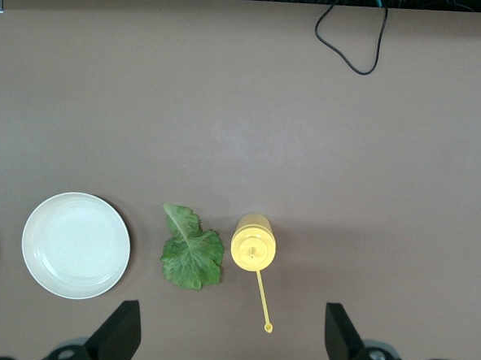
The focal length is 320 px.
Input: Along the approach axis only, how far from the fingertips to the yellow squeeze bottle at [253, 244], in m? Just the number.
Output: 0.252
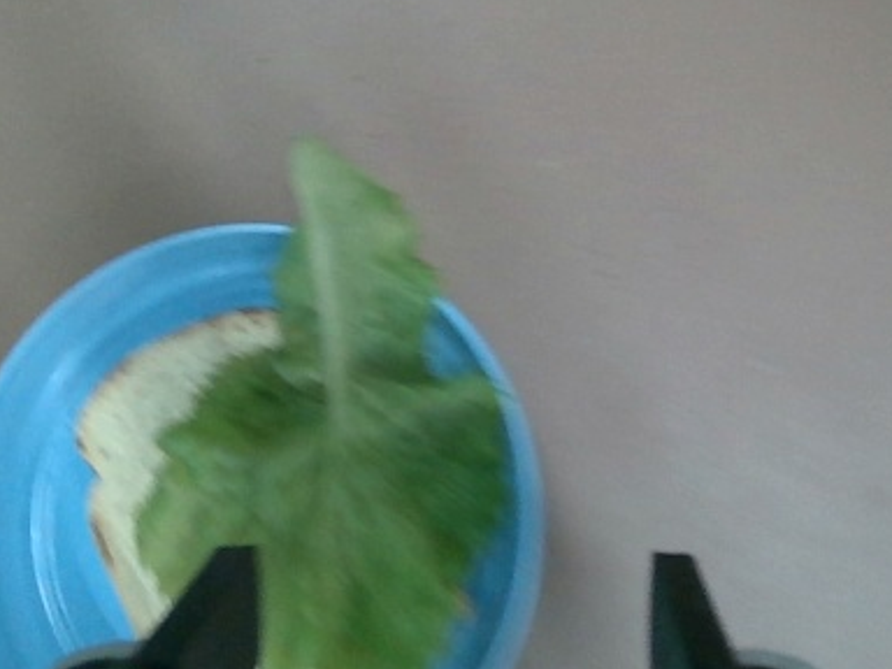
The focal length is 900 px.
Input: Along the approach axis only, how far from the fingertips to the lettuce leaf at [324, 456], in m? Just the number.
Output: 0.120
